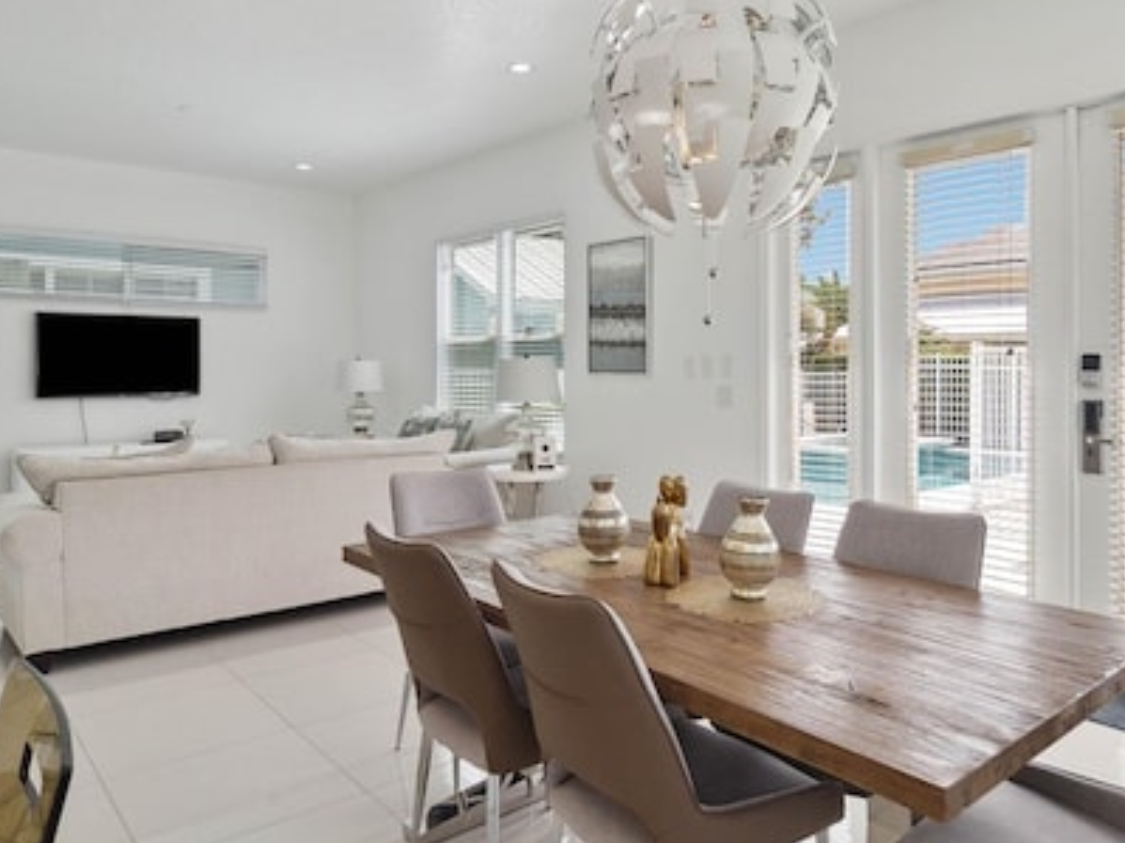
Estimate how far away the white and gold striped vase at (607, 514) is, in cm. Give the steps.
Endpoints: (614, 479), (590, 560)
True size ≈ 21.7 cm
Size in pixels = √((614 − 590)² + (560 − 479)²) = 84 px
Focal length ≈ 870 px
Depth = focal length × true size / size in pixels = 870 × 21.7 / 84 = 224.8 cm
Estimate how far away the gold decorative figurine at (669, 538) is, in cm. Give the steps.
Endpoints: (667, 474), (666, 589)
True size ≈ 27.2 cm
Size in pixels = √((667 − 666)² + (589 − 474)²) = 115 px
Depth = focal length × true size / size in pixels = 870 × 27.2 / 115 = 205.8 cm
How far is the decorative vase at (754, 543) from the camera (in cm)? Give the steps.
Endpoints: (750, 496), (750, 602)
True size ≈ 22.7 cm
Size in pixels = 602 − 496 = 106 px
Depth = focal length × true size / size in pixels = 870 × 22.7 / 106 = 186.3 cm
